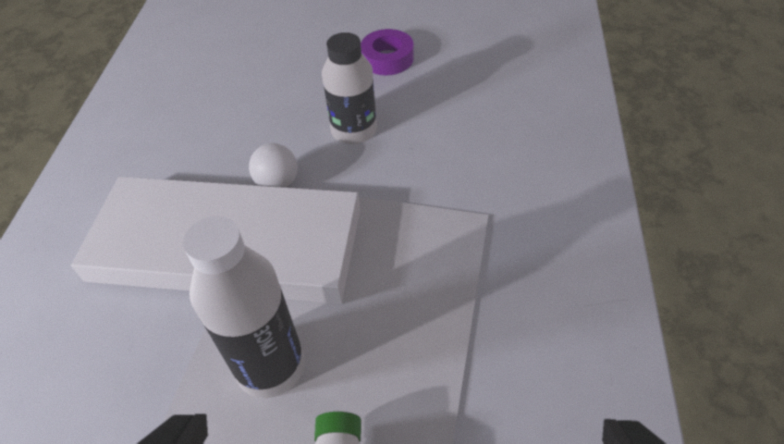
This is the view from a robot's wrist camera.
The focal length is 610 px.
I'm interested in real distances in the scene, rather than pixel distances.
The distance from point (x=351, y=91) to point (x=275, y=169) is 9.9 centimetres.
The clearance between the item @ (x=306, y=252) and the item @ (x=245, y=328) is 3.0 centimetres.
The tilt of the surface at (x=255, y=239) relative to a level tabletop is 0 degrees.
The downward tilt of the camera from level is 52 degrees.
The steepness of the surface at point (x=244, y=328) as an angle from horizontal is 90 degrees.
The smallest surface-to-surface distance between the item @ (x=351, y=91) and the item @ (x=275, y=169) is 5.6 centimetres.
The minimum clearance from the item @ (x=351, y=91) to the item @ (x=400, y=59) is 6.2 centimetres.
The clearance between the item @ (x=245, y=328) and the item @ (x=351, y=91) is 21.1 centimetres.
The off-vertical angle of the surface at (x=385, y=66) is 1 degree.
